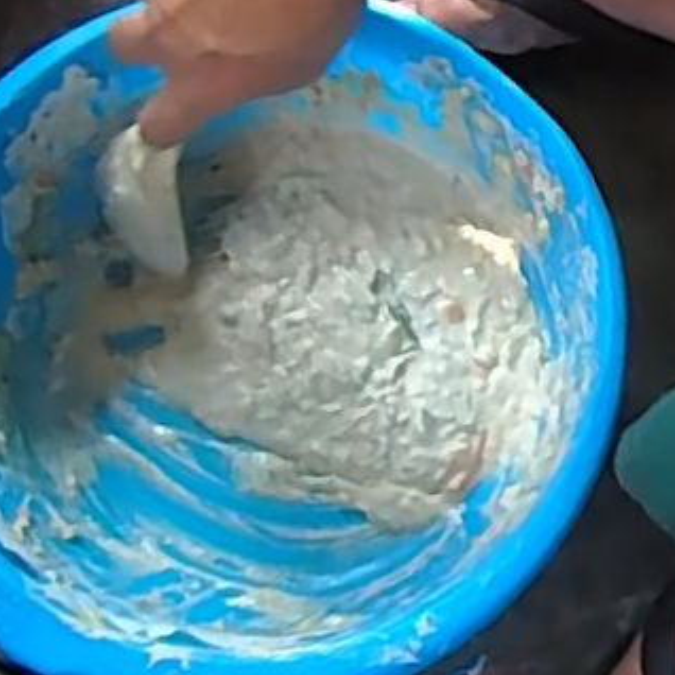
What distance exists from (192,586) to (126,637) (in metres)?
0.096

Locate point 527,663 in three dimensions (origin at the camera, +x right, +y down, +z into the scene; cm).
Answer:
(8.4, 14.4, 53.9)

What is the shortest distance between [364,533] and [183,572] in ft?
0.267

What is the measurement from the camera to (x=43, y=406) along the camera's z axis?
578 mm

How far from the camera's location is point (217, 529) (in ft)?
1.849

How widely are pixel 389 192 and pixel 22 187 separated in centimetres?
16.6

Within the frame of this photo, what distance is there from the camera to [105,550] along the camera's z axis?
54.9 centimetres

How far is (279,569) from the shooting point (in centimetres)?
55.7

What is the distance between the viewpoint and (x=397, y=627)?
0.443 metres

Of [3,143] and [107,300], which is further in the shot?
[107,300]

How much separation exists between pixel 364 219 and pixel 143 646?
22.4 centimetres

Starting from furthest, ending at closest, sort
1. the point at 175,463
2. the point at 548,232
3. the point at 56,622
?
the point at 175,463
the point at 548,232
the point at 56,622

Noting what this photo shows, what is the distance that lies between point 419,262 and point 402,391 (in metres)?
0.062

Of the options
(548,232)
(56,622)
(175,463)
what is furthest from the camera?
(175,463)

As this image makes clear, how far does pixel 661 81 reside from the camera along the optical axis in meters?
0.595

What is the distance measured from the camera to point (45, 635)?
0.447 m

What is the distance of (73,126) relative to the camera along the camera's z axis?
0.549 meters

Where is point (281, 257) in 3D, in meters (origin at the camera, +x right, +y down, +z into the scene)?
(-0.026, -0.038, 0.573)

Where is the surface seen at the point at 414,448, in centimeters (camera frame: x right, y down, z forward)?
(3.5, 5.1, 55.4)

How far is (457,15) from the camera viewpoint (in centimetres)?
57.8

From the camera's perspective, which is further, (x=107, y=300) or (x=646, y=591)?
(x=107, y=300)

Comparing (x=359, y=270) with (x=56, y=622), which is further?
(x=359, y=270)

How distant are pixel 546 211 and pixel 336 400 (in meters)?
0.131
